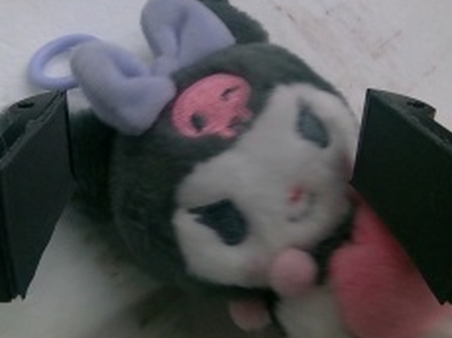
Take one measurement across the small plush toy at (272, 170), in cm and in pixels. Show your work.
True size ≈ 6.3 cm
Edge pixels: (122, 244), (357, 130)
Apparent size = √((357 − 122)² + (244 − 130)²) = 261 px
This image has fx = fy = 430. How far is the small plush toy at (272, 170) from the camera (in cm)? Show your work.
Distance = focal length × true size / apparent size = 430 × 6.3 / 261 = 10.4 cm
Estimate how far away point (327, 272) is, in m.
0.093
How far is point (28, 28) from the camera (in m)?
0.159
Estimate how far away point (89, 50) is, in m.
0.110
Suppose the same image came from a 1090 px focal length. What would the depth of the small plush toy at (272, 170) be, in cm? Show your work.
Distance = focal length × true size / apparent size = 1090 × 6.3 / 261 = 26.3 cm
